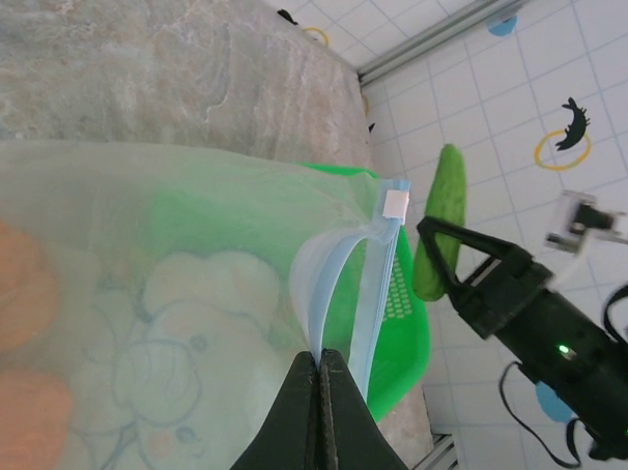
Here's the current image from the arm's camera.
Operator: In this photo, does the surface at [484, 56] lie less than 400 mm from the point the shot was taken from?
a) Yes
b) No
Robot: b)
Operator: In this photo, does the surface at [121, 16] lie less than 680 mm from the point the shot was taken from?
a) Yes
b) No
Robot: a)
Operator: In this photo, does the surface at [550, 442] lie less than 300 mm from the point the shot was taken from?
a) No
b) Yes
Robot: a)
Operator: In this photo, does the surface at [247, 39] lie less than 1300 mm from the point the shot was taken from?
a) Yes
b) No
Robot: a)
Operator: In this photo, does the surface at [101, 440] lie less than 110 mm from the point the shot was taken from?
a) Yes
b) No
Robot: b)
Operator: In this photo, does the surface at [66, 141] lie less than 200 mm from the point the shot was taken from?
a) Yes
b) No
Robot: b)
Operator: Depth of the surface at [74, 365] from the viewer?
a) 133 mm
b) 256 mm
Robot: b)
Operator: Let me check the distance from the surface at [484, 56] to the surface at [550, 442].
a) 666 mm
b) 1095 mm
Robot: a)
